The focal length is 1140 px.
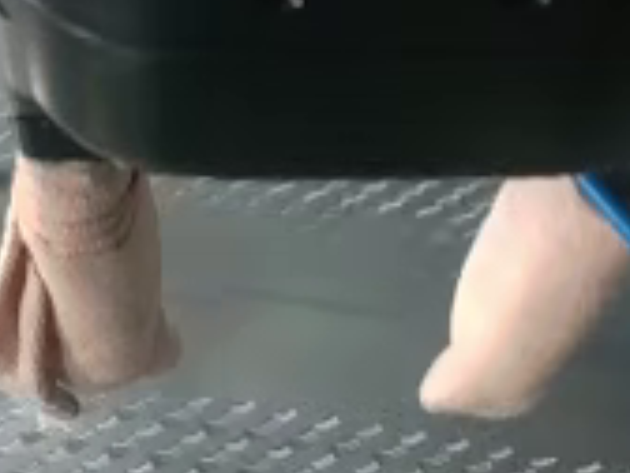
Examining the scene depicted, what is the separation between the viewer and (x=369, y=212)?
0.606 m

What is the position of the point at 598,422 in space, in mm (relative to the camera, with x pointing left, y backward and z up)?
(-132, -539, -87)

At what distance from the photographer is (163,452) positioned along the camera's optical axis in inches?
19.97

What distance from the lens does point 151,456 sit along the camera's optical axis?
19.91 inches

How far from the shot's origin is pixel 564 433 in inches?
21.01

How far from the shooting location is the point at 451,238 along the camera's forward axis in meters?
0.600

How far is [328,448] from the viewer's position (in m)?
0.516

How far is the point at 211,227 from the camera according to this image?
590mm

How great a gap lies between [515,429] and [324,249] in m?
0.133

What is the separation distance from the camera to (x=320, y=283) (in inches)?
22.58

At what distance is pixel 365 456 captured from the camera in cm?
51.6

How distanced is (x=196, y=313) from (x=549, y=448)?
17.8 centimetres

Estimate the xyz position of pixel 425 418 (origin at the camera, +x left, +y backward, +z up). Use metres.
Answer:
(-0.051, -0.531, -0.085)

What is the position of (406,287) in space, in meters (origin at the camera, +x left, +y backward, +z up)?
(-0.046, -0.578, -0.026)

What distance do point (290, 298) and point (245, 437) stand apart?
0.081 metres
